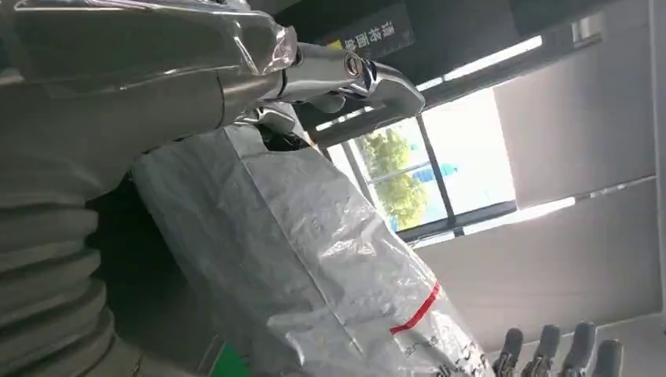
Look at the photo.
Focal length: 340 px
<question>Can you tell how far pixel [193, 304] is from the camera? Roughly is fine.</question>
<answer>1 foot</answer>
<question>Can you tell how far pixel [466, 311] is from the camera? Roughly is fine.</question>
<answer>11 feet</answer>
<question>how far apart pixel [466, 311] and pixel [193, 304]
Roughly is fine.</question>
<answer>11 feet</answer>
